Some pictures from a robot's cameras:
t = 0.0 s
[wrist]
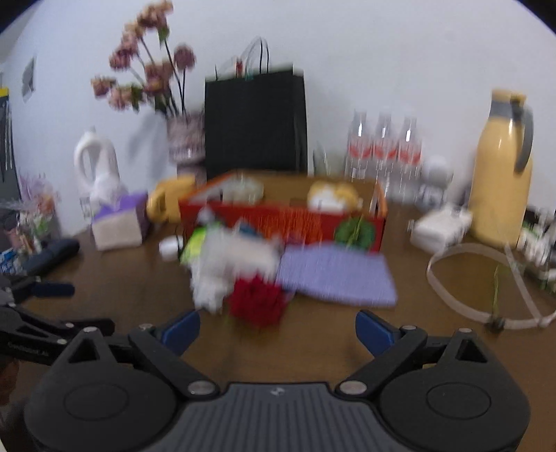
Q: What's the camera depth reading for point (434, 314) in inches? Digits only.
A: 10
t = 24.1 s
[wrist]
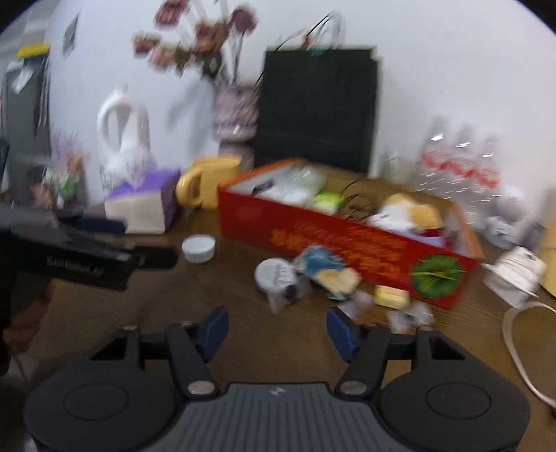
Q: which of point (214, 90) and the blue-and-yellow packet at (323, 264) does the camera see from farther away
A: point (214, 90)
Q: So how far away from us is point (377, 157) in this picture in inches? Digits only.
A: 21
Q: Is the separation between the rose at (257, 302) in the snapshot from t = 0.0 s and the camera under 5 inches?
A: Nope
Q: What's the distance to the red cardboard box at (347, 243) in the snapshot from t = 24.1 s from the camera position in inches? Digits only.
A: 11
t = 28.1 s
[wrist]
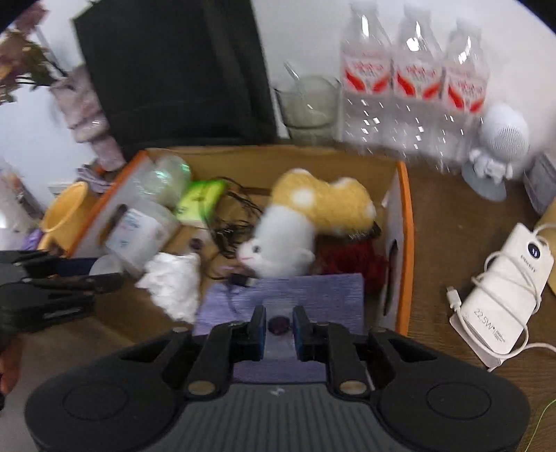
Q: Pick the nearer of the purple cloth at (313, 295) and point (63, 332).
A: purple cloth at (313, 295)
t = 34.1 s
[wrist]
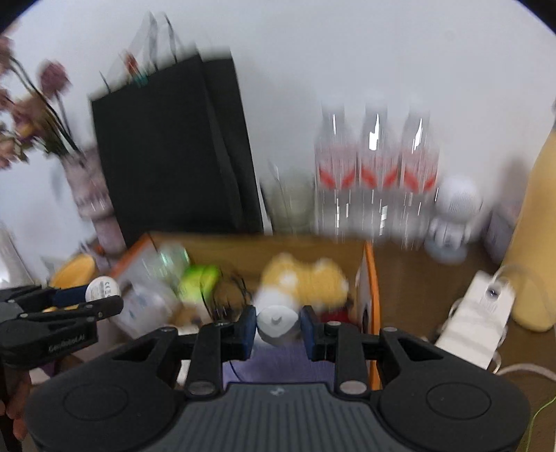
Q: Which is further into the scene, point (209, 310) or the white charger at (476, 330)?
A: point (209, 310)
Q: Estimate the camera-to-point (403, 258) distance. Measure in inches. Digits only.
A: 15
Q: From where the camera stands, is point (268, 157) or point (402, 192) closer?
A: point (402, 192)
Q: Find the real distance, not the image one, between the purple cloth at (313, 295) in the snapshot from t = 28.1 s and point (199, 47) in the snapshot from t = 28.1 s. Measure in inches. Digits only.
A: 11
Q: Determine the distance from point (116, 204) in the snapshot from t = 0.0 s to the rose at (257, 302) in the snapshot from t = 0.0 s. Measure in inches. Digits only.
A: 14
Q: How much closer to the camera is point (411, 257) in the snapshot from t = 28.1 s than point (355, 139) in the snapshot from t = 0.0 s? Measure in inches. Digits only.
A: 16
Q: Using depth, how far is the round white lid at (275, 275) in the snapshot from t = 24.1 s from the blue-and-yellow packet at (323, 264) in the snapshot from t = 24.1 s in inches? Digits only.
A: 2
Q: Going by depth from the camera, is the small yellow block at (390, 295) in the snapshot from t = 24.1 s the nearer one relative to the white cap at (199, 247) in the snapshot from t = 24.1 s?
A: Yep
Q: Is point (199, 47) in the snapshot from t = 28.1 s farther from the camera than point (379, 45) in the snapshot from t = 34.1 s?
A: Nope
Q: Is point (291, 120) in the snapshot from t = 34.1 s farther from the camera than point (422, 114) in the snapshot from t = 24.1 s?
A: Nope
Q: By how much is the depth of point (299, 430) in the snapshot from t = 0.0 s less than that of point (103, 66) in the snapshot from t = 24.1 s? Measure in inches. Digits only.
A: 32
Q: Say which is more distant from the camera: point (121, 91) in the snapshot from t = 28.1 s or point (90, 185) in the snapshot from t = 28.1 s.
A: point (90, 185) in the snapshot from t = 28.1 s
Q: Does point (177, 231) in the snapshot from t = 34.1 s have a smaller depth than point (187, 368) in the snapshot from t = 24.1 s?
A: Nope
